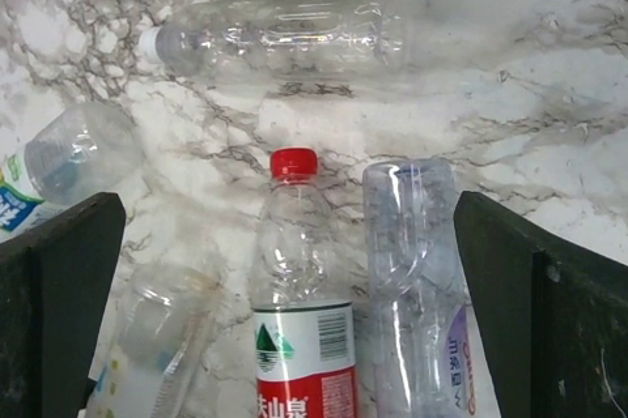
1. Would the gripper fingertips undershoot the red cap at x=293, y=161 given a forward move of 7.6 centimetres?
Yes
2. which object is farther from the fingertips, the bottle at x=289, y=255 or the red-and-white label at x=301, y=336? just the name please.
The bottle
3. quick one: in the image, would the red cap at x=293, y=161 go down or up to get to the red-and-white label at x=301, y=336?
Down
